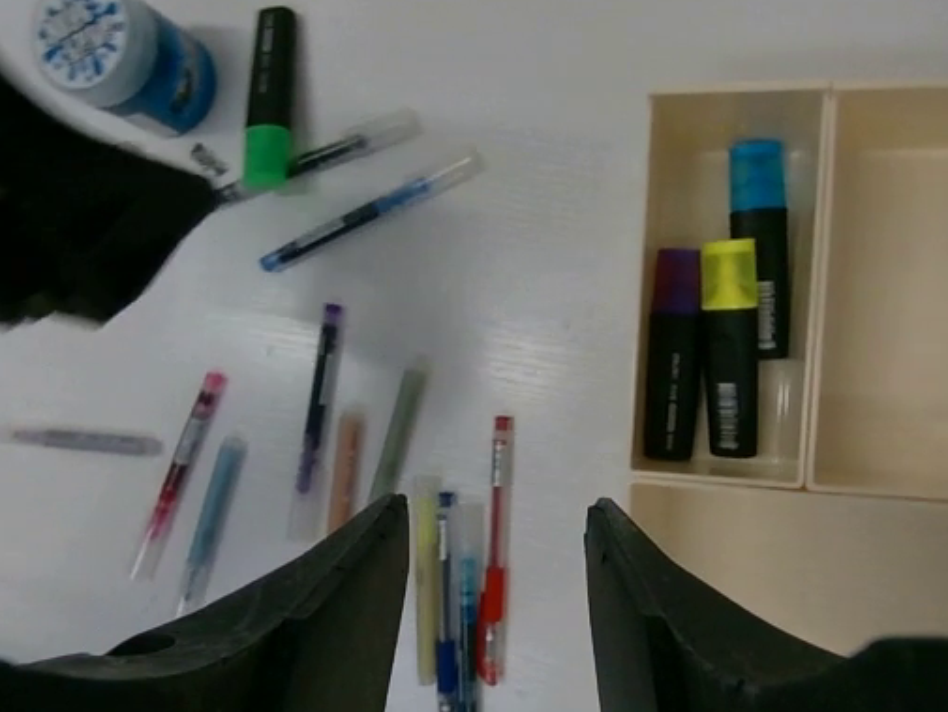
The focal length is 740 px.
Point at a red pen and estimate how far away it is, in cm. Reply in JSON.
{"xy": [492, 652], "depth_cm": 41.0}
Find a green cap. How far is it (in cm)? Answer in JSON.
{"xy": [267, 141], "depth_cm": 41.0}
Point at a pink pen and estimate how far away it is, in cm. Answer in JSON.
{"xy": [192, 440], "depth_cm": 44.6}
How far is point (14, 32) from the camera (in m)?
0.47
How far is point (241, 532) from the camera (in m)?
0.45
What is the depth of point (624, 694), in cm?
9.4
